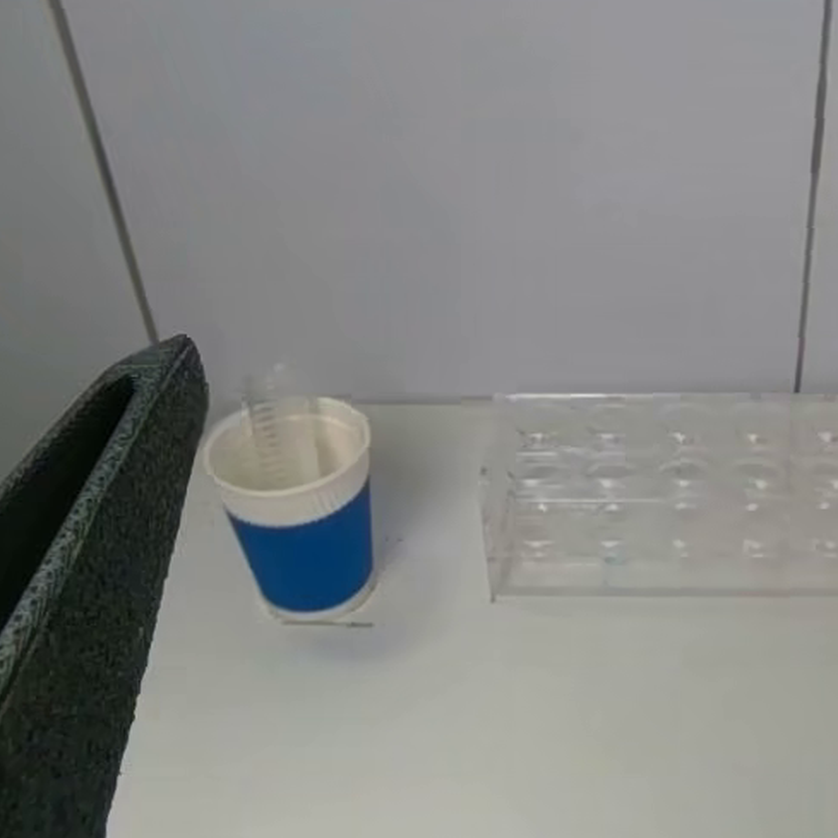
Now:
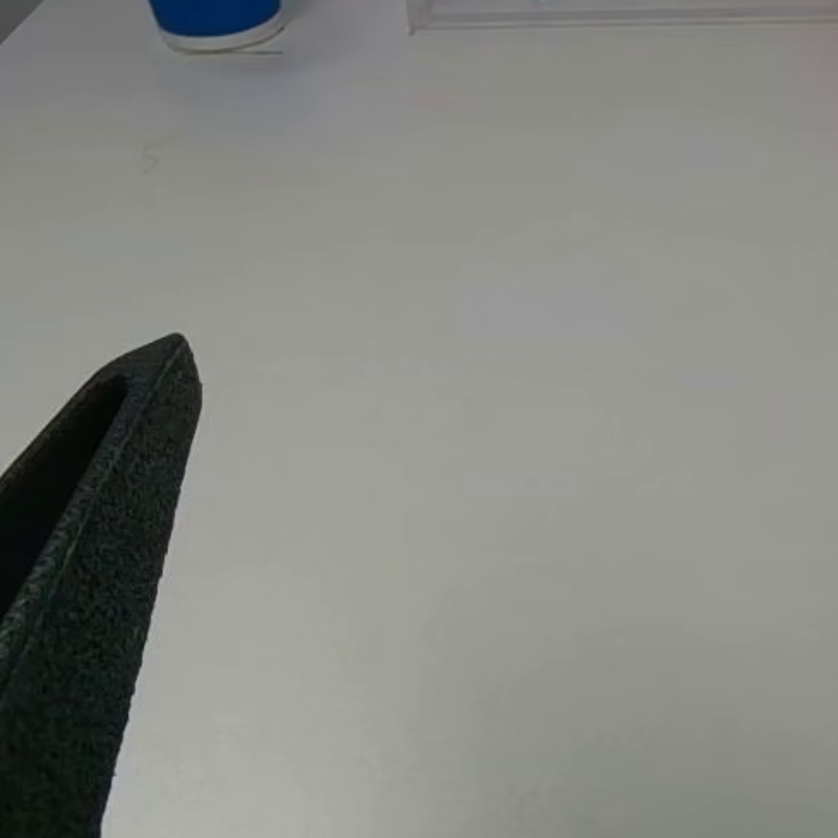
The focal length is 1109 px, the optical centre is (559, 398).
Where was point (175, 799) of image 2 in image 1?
out of view
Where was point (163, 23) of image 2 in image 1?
[270, 600]
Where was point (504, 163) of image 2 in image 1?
[581, 818]
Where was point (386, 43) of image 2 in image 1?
[470, 616]
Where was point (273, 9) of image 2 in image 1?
[365, 578]
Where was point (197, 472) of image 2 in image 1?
out of view
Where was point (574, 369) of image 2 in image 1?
out of view
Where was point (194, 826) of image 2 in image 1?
out of view
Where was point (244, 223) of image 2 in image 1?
out of view
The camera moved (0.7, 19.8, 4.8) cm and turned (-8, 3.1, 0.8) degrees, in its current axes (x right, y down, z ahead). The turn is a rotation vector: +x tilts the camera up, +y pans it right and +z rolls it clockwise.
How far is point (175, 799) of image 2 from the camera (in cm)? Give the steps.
Match in image 1: out of view, so can't triangulate
Depth by eye ≈ 23.1 cm
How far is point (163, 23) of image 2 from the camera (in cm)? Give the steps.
Match in image 1: (270, 600)
Lens distortion: small
With the camera's turn undone = (270, 600) rotated by (8, -3.1, -0.8) degrees = (212, 449)
Disparity in y = 449 - 23 = 426 px
Pixels from centre = 449 - 398 = 51 px
Depth = (focal length × move down - pixels from centre × move ahead) / disparity = (1109 × 19.8 - 51 × 4.8) / 426 = (21958.2 - 244.8) / 426 = 21713.4 / 426 = 51.0 cm
